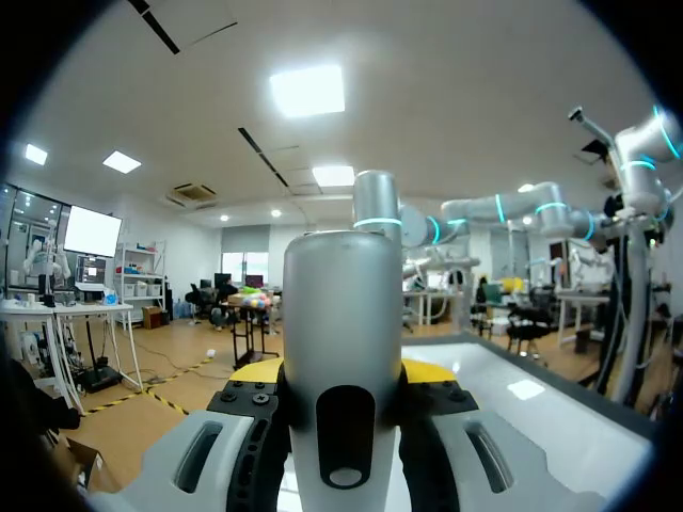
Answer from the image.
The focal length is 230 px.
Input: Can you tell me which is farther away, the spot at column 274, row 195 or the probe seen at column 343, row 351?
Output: The spot at column 274, row 195.
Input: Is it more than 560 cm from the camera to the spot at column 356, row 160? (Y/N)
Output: N.
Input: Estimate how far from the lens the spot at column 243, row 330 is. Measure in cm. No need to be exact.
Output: 356 cm.
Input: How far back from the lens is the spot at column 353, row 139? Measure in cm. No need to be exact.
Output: 239 cm.
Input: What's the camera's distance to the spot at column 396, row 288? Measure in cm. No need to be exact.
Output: 8 cm.
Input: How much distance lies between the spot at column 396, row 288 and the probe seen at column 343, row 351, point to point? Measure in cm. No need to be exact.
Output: 3 cm.
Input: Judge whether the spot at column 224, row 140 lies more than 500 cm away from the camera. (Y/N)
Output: N.
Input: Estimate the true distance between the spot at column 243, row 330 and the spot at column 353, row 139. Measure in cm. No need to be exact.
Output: 345 cm.
